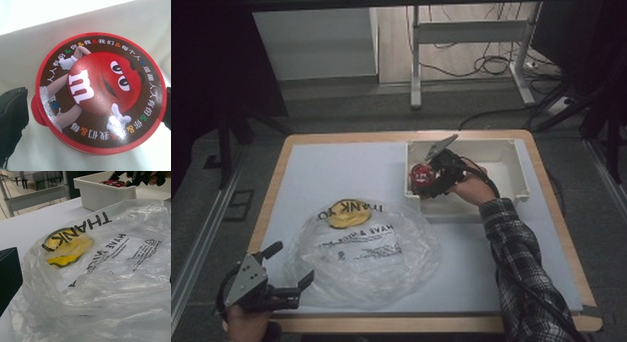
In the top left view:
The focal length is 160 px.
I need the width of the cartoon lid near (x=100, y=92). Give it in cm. 6.2 cm
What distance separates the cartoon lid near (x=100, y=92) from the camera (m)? 0.071 m
